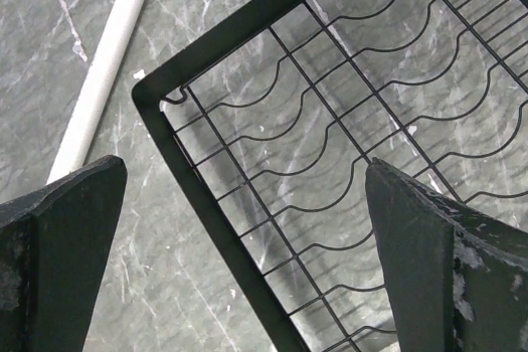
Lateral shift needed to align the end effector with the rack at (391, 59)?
Right: 11.6 cm.
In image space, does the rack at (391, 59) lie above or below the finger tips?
Above.
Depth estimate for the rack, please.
~37.2 cm.
